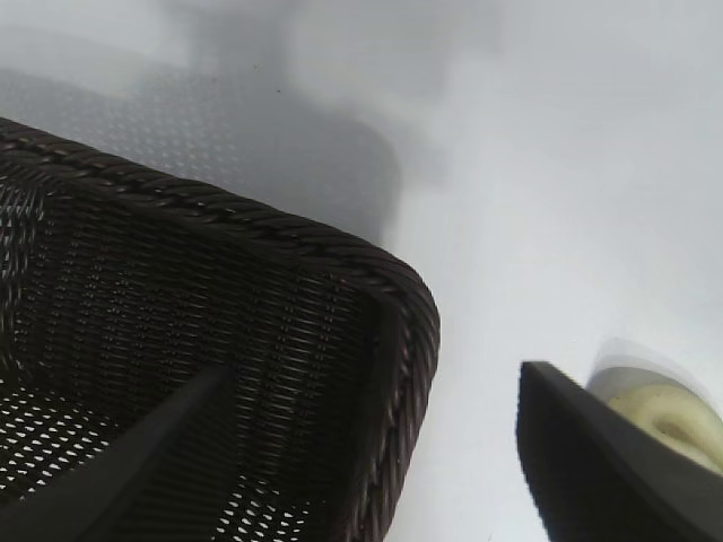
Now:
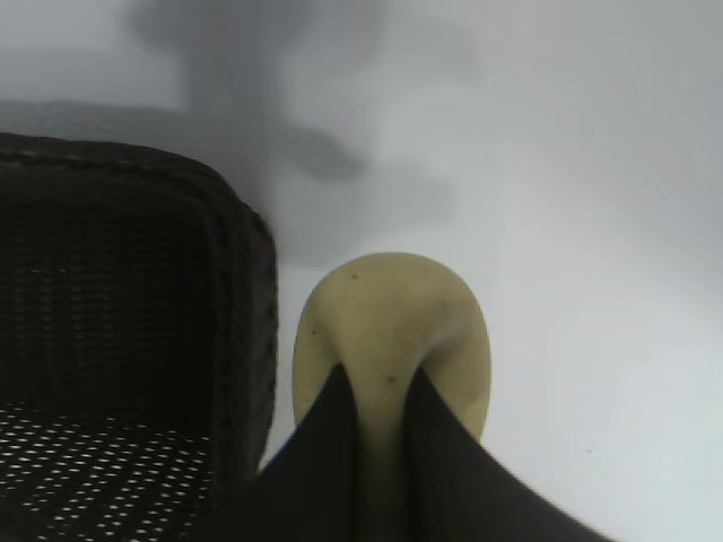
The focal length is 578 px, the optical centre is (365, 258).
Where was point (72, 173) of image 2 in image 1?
[261, 238]
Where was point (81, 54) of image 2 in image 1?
[229, 78]
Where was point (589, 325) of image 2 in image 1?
out of view
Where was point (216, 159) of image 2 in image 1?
[346, 215]
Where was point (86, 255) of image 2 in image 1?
[191, 280]
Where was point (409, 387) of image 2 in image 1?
on the gripper
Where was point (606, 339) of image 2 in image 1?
out of view
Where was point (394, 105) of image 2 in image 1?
[543, 207]
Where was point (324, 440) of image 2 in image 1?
on the gripper
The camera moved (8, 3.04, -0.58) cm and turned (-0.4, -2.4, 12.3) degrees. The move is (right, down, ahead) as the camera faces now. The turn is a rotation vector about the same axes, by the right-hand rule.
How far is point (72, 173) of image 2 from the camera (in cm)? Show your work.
In image 1: (261, 238)
Lens distortion: small
Without the rotation = (261, 238) rotated by (0.4, 2.4, -12.3) degrees = (283, 254)
Disparity in x = 283 − 72 = 211 px
Pixels from centre = 283 − 365 = -82 px
Depth = (focal length × move right − pixels from centre × move ahead) / disparity = (578 × 8 − (-82) × (-0.58)) / 211 = (4624 − 47.56) / 211 = 4576.44 / 211 = 21.7 cm
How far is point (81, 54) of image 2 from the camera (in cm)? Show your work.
In image 1: (229, 78)
Lens distortion: small
Without the rotation = (229, 78) rotated by (0.4, 2.4, -12.3) degrees = (219, 106)
Disparity in x = 219 − 81 = 138 px
Pixels from centre = 219 − 365 = -146 px
Depth = (focal length × move right − pixels from centre × move ahead) / disparity = (578 × 8 − (-146) × (-0.58)) / 138 = (4624 − 84.68) / 138 = 4539.32 / 138 = 32.9 cm
